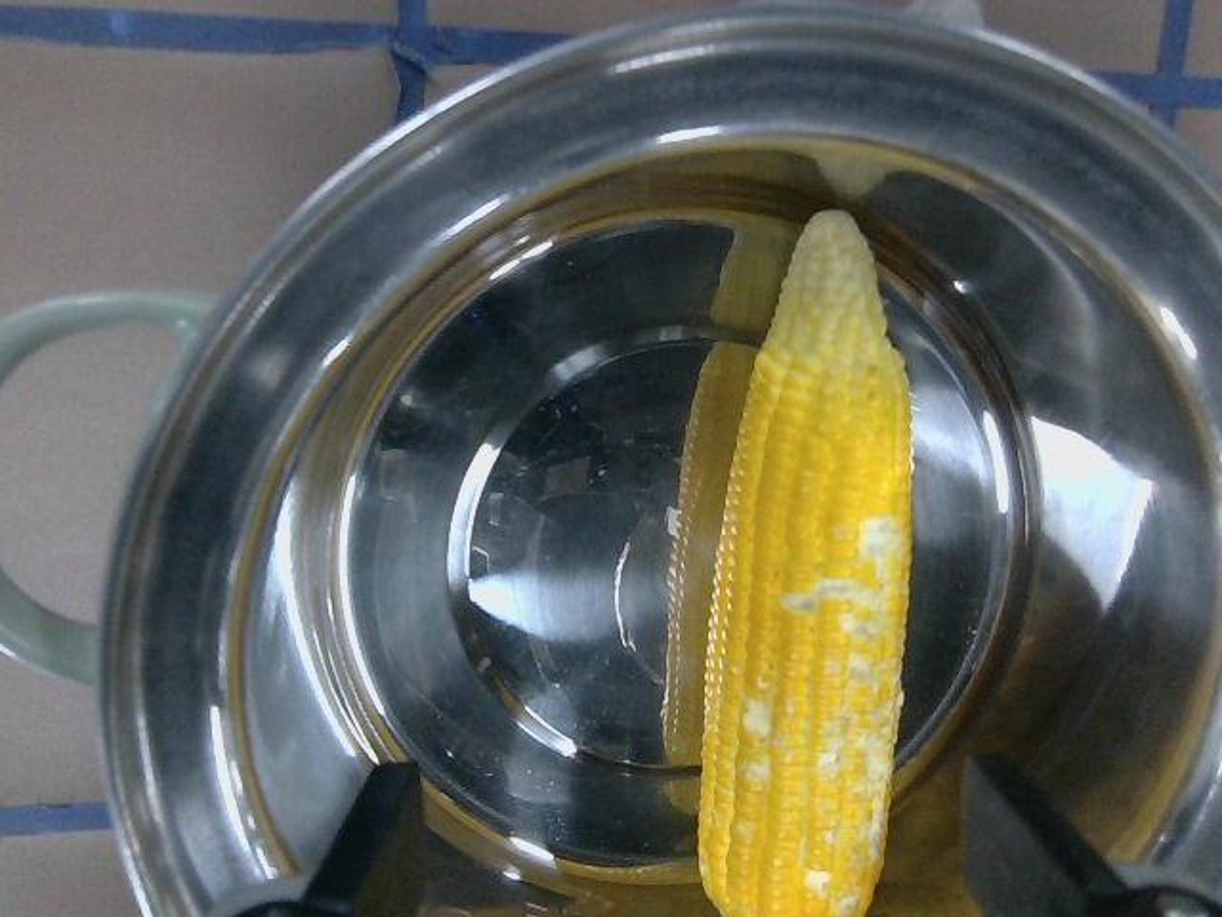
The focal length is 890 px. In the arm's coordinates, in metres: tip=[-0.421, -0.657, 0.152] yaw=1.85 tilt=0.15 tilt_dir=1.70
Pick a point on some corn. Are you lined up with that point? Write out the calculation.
Corn: pixel (816, 526)
Going straight down, the gripper lands at: (605, 604)
Gap right in the image ≈ 0.045 m
Gap up in the image ≈ 0.033 m
Image right, in the arm's axes = (cos(yaw), sin(yaw)) = (cos(1.85), sin(1.85)) = (-0.276, 0.961)
Image up, in the arm's axes = (-sin(yaw), cos(yaw)) = (-0.961, -0.276)
Move = gap right × image right + gap up × image up = 0.045 × (-0.276, 0.961) + 0.033 × (-0.961, -0.276) = (-0.044, 0.034) m
Goal = tip + move = (-0.421, -0.657) + (-0.044, 0.034) = (-0.465, -0.623) m
Length of the move = √((-0.044)² + 0.034²) = 0.056 m
Lined up (within 0.02 m)? 0.056 ≥ 0.02, so no
